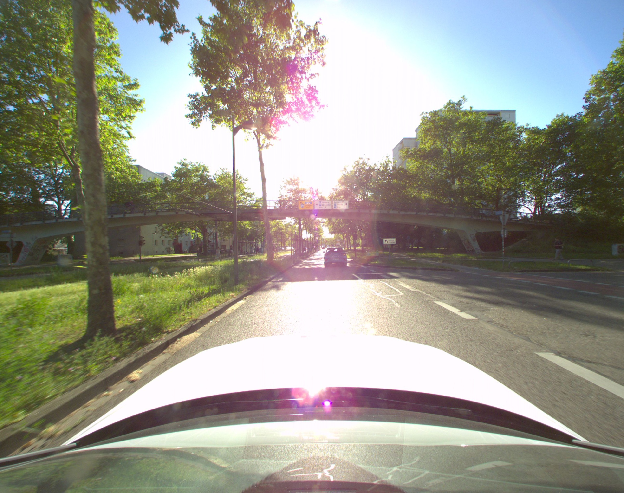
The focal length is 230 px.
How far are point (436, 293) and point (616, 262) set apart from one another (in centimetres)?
1867

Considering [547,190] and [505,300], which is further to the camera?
[547,190]

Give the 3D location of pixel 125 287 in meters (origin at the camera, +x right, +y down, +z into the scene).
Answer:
(-5.26, 1.14, 6.43)

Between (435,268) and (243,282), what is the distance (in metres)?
11.2

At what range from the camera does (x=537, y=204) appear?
34633 millimetres

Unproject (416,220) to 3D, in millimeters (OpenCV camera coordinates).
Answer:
(12074, -2945, 28051)

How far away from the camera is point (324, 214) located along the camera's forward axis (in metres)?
27.2

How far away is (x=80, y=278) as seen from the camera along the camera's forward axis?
38.5 feet

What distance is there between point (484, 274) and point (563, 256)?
12695 millimetres

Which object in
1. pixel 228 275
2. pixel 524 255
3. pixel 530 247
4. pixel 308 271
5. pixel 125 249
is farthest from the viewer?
pixel 125 249

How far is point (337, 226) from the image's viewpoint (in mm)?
67154

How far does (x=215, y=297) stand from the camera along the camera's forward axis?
6.45m

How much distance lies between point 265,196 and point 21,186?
31.7 meters

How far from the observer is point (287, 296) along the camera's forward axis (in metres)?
7.07

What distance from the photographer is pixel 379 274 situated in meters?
12.1

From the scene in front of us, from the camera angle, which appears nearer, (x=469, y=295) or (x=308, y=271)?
(x=469, y=295)

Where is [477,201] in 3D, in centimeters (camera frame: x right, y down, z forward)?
(3114, -827, 4501)

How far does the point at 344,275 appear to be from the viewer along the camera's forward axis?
12073mm

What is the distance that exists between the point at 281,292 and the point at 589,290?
9.47 m

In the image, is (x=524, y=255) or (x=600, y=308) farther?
(x=524, y=255)

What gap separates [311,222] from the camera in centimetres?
5269

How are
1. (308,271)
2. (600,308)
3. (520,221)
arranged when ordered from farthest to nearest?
(520,221)
(308,271)
(600,308)

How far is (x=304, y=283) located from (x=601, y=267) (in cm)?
1707
